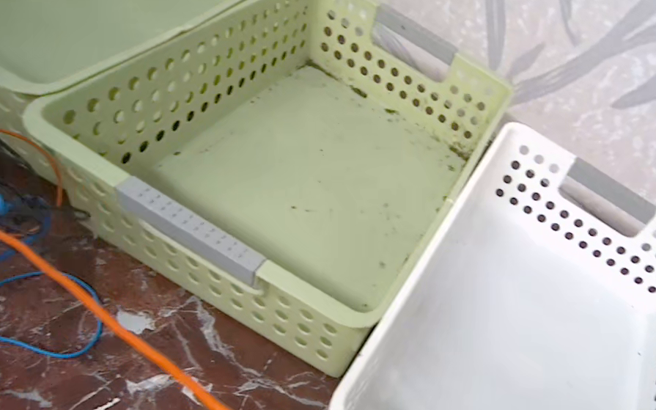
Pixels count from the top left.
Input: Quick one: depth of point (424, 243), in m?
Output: 0.294m.
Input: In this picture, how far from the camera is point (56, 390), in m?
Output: 0.299m.
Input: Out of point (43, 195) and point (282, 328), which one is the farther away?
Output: Point (43, 195).
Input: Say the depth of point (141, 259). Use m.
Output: 0.349m.
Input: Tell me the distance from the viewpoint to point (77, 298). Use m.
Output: 0.333m.
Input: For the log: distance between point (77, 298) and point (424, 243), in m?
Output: 0.205m.
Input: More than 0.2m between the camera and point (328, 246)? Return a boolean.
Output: True
